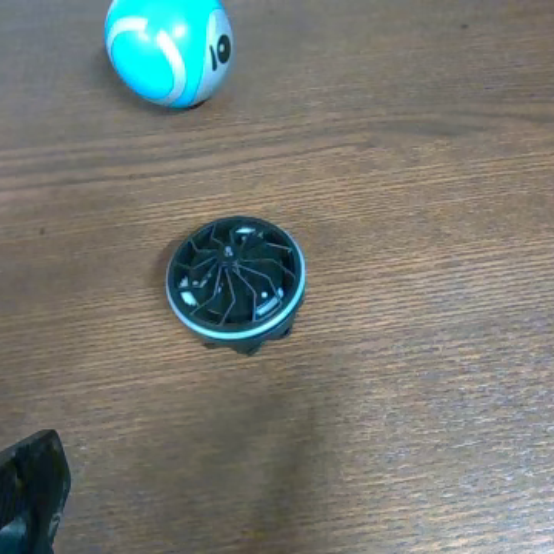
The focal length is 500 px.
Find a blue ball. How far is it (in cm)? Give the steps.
Position in the image: (168, 36)
Opposite edges: (108, 53), (234, 53)
Apparent span = 234 - 108 = 126 px
True span ~ 5.9 cm
Depth = focal length * true span / apparent span = 500 * 5.9 / 126 = 23.4 cm
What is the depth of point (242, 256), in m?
0.191
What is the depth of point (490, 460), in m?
0.174
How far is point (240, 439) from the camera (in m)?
0.179
